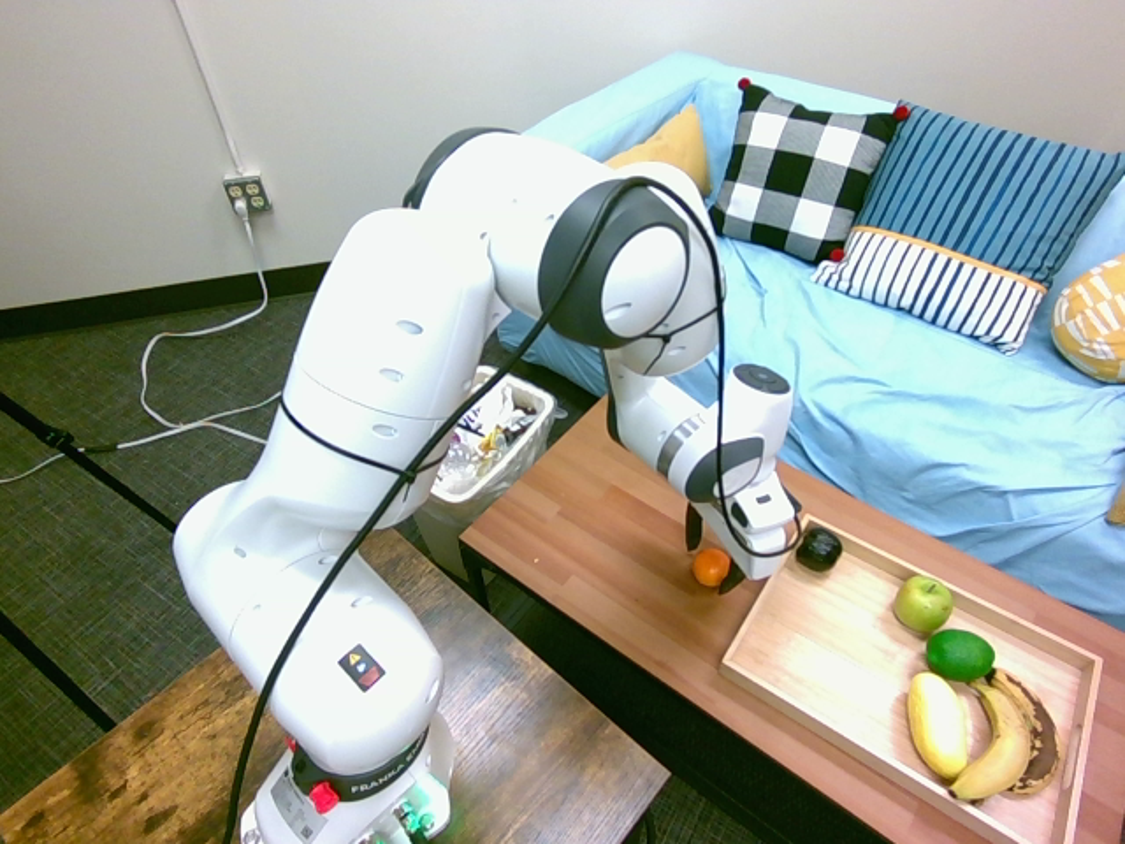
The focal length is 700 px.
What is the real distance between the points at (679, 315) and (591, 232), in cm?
17.3
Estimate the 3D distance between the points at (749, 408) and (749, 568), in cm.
22.4
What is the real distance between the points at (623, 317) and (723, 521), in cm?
55.6
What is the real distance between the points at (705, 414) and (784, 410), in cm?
9.4
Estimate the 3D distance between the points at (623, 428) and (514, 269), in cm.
40.5
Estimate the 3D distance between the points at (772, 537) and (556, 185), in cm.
57.0
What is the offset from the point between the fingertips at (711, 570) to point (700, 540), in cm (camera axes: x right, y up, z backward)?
-1.2, 4.0, -1.7
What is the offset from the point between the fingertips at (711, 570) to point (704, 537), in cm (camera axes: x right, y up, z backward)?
-0.7, 4.6, -1.5
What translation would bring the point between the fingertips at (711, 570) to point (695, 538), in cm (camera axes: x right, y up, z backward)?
-2.1, 4.4, -0.9
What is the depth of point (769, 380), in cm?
78.4
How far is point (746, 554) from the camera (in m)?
0.875
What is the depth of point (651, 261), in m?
0.410
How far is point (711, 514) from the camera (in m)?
0.941
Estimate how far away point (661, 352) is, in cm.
58.8
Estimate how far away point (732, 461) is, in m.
0.749
